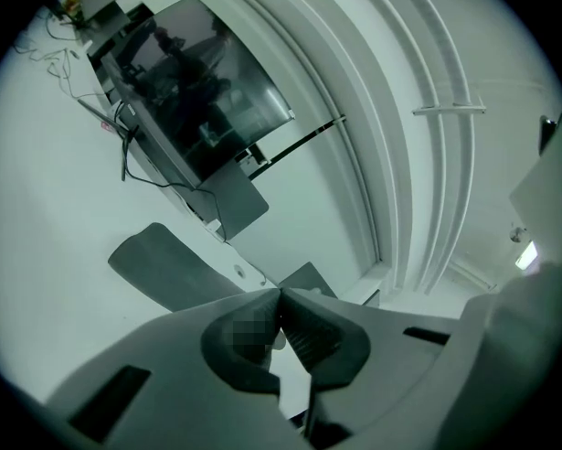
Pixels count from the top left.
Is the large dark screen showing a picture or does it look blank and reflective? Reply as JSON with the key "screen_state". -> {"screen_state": "blank and reflective"}
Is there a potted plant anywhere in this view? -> No, there is no potted plant in view.
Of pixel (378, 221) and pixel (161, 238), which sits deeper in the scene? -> pixel (378, 221)
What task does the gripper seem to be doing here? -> Unclear, perhaps reaching toward the white surface
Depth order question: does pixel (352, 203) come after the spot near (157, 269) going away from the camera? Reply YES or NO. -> YES.
